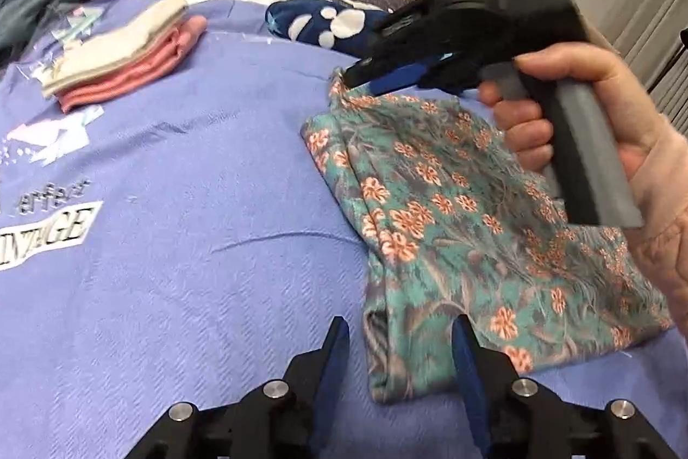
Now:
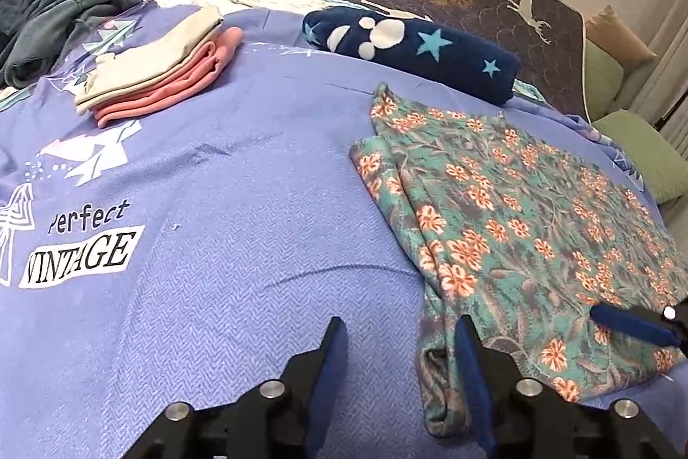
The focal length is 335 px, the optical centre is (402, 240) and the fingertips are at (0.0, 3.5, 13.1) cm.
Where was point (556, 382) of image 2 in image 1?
[507, 350]
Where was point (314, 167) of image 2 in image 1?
[266, 143]
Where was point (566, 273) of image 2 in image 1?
[516, 247]
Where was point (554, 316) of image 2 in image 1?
[501, 284]
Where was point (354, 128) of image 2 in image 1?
[307, 109]
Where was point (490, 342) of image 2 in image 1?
[433, 306]
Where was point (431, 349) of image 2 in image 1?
[373, 312]
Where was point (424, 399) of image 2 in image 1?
[369, 365]
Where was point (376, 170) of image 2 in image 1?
[324, 145]
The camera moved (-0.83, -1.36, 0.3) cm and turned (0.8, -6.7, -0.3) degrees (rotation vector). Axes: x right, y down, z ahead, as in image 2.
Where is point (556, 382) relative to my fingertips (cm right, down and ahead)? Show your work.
In image 1: (507, 350)
Lens distortion: too large to triangulate
Depth by eye ~ 13.6 cm
Right of the camera ~ 7.3 cm
Down from the camera ~ 6.7 cm
From the fingertips = (right, down, depth) - fingertips = (7.3, 6.7, 13.6) - (0.0, 3.5, 13.1) = (7.3, 3.2, 0.5) cm
Would closing now pinch that exact spot? no
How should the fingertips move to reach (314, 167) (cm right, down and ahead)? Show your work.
In image 1: (266, 143)
Lens distortion: too large to triangulate
Depth by eye ~ 19.7 cm
Right of the camera ~ -5.4 cm
Down from the camera ~ -4.5 cm
From the fingertips = (right, down, depth) - fingertips = (-5.4, -4.5, 19.7) - (0.0, 3.5, 13.1) = (-5.4, -8.0, 6.6) cm
Would closing now pinch that exact spot? no
